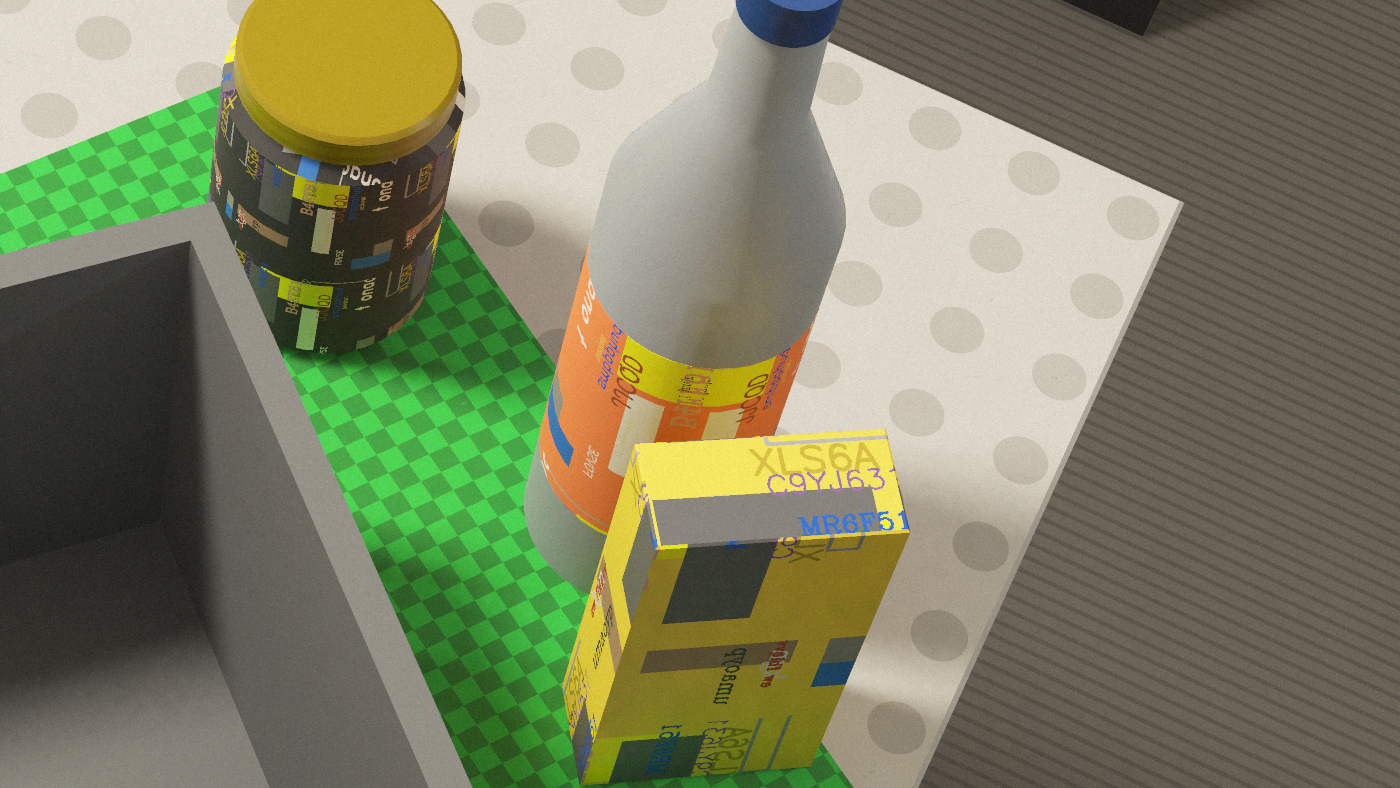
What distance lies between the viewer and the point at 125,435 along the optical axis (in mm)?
1259

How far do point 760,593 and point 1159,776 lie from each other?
3.862ft

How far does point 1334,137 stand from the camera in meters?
2.631

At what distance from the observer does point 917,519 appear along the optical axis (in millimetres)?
1374

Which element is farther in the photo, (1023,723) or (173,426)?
(1023,723)

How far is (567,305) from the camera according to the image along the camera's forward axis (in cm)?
139.7

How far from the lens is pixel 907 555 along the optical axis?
4.477 ft

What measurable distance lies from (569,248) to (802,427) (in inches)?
4.30

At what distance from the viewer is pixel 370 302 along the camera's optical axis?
134.1 centimetres

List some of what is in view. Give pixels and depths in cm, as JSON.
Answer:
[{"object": "bottle", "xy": [693, 278], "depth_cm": 117.6}, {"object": "box", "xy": [731, 603], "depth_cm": 120.1}]

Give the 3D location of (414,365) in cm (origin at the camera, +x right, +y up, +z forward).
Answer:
(-10.1, 1.0, 137.2)

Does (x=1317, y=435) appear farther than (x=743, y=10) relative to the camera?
Yes

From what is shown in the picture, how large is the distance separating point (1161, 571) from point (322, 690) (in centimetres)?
130.6

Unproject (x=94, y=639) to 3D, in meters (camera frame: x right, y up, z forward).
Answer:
(-0.201, -0.082, 1.287)

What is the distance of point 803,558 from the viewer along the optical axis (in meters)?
1.184

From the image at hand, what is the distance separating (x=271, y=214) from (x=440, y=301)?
4.16 inches

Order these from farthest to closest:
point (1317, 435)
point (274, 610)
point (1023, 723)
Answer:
point (1317, 435)
point (1023, 723)
point (274, 610)

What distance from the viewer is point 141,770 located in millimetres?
1264
